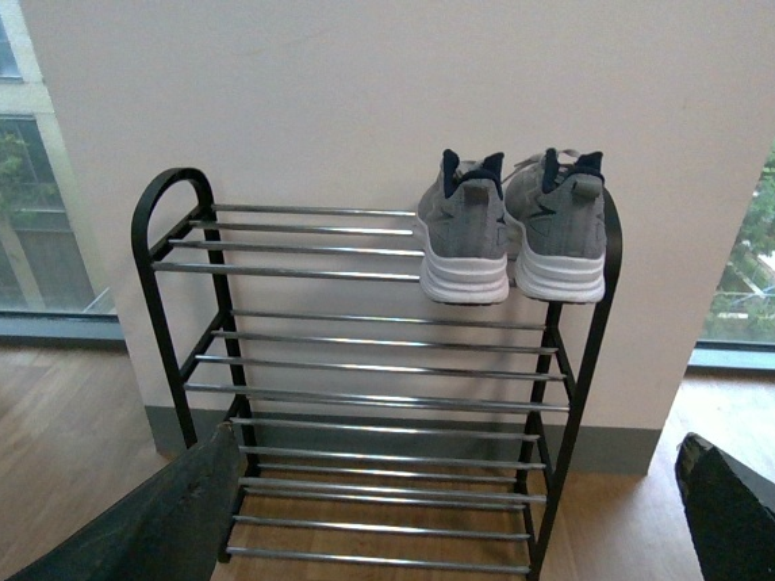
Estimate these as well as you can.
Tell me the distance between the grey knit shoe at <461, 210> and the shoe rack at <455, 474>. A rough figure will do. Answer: Approximately 0.58 m.
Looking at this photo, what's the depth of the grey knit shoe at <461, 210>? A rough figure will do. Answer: Approximately 0.46 m.
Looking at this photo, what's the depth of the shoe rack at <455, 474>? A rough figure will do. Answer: Approximately 0.93 m.
